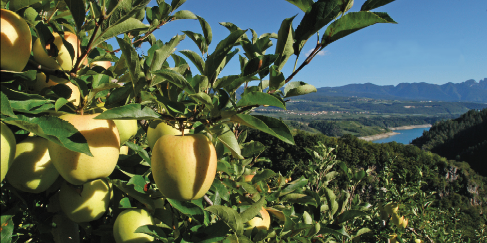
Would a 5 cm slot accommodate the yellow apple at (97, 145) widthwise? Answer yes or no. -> no
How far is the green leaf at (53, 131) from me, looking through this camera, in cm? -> 30.2 cm
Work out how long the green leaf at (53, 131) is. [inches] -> 3.7 in
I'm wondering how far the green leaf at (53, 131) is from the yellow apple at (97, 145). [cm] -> 4.7 cm
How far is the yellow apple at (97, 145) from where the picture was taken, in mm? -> 306 mm
